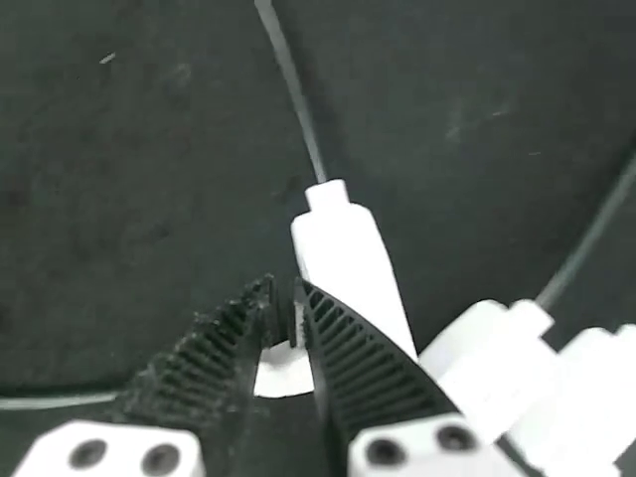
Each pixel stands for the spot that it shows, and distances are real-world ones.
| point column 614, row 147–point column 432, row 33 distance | 7.1 cm. |
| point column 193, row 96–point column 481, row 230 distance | 9.5 cm. |
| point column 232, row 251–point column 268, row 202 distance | 1.8 cm. |
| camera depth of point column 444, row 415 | 8.2 cm. |
